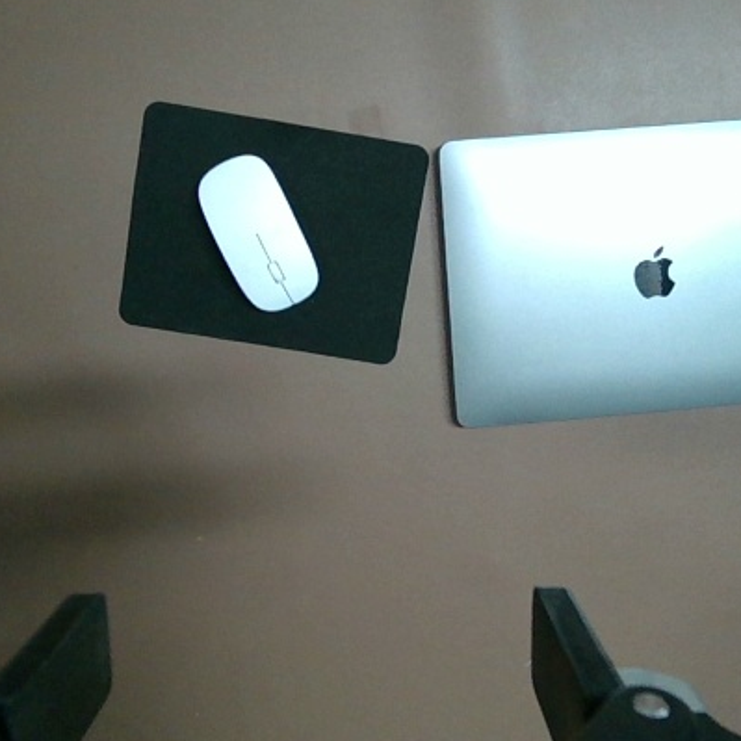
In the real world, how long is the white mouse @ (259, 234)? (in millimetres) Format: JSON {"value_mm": 108}
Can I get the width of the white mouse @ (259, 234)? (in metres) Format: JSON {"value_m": 0.057}
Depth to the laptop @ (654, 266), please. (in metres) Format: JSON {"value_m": 0.528}
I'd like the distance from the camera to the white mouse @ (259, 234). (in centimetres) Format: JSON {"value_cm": 50.0}
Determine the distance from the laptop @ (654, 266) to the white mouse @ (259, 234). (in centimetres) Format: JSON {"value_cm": 28.8}
